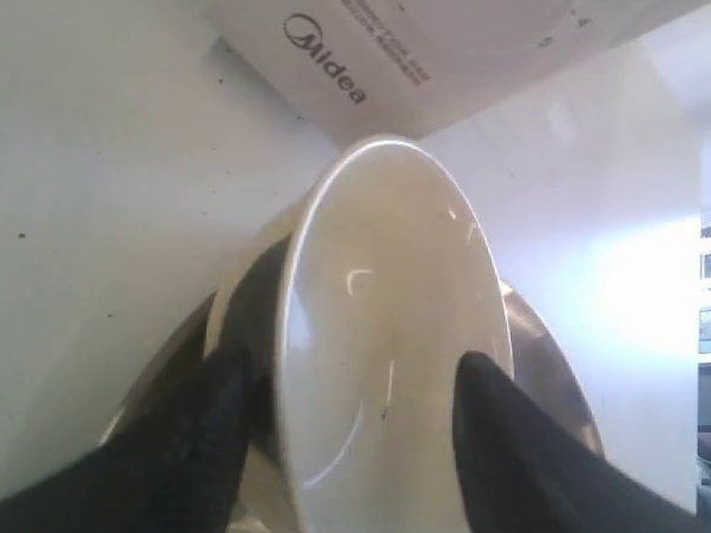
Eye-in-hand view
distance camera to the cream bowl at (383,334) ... 21 centimeters.
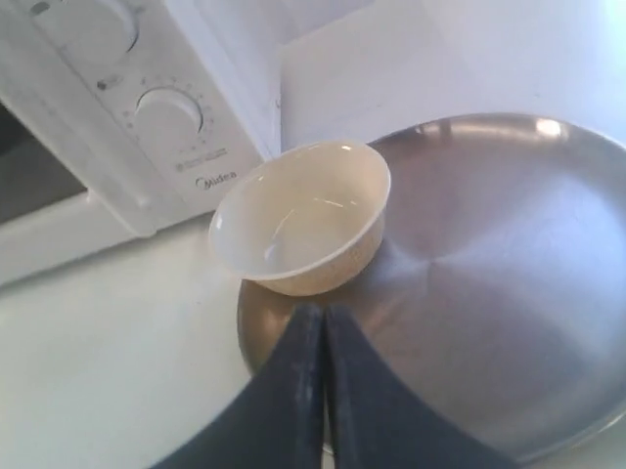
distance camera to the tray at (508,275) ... 28 centimeters.
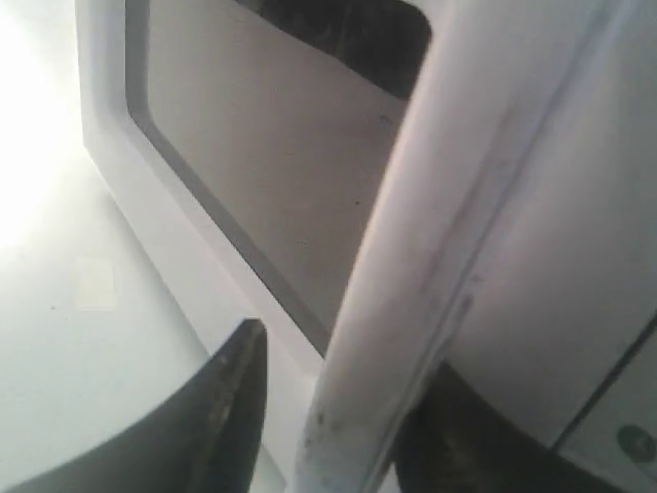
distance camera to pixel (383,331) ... 8 centimeters.
